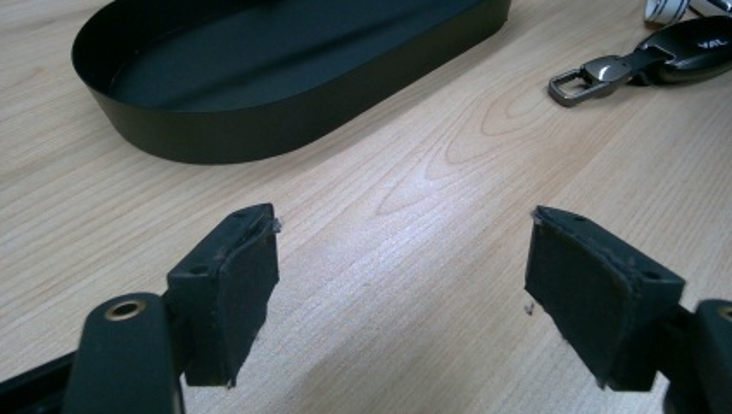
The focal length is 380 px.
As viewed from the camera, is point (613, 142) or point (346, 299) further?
point (613, 142)

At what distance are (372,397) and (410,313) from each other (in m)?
0.03

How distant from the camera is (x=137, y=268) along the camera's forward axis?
0.14 metres

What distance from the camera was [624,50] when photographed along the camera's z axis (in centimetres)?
24.5

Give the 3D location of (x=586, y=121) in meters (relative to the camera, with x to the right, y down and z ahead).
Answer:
(0.117, -0.046, 0.199)

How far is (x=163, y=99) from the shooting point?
0.674 ft

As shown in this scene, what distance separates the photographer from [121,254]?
146mm

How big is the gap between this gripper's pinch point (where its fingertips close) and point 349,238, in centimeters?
4.2

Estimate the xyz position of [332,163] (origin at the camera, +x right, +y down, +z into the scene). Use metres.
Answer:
(-0.016, -0.021, 0.178)

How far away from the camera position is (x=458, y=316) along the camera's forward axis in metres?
0.13

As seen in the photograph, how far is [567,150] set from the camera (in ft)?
0.61

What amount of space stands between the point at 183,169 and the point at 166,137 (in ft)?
0.06

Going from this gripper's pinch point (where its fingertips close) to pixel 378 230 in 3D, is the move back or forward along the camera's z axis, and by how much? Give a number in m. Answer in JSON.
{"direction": "forward", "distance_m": 0.041}

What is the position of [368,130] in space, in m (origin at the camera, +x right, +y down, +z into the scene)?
(0.001, -0.040, 0.193)

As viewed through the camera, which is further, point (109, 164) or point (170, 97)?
point (170, 97)

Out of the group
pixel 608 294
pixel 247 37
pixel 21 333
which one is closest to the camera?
pixel 608 294

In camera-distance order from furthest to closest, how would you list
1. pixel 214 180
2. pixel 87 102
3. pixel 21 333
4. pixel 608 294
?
pixel 87 102 → pixel 214 180 → pixel 21 333 → pixel 608 294

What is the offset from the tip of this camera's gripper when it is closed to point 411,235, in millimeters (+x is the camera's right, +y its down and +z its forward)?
(9, 4, 40)

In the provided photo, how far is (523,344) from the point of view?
0.13 m

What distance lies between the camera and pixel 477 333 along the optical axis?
0.13 meters

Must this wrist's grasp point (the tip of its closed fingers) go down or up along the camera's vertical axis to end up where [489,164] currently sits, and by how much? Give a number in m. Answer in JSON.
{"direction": "up", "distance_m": 0.028}

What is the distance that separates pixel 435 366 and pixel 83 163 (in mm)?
182

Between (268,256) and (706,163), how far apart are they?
213 millimetres

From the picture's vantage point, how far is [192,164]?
0.580 ft

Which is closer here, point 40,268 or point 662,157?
point 40,268

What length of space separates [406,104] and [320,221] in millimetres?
90

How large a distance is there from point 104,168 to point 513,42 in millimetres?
252
